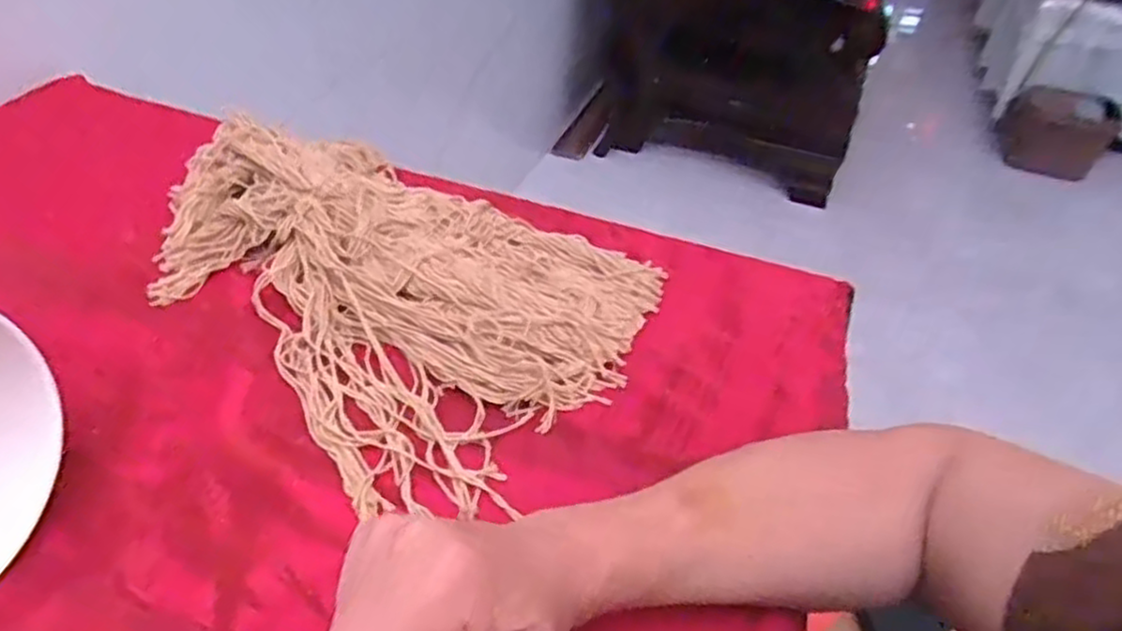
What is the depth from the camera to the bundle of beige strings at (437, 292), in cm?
50.1
